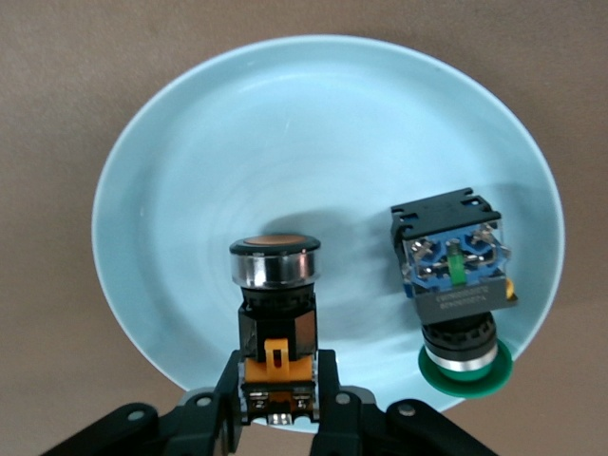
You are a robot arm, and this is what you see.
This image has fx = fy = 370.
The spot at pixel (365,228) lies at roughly 15.4 centimeters from the camera.
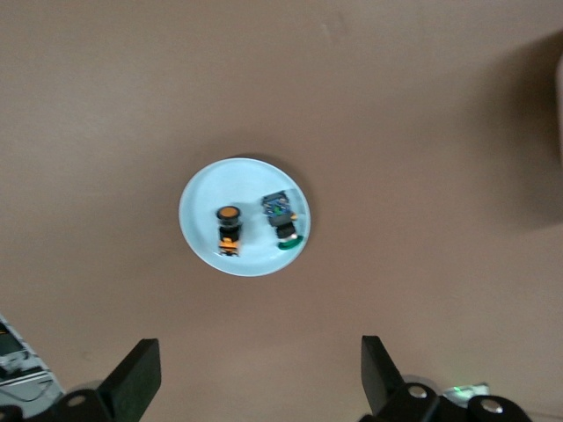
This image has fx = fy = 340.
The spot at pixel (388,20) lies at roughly 39.4 centimeters from the camera.
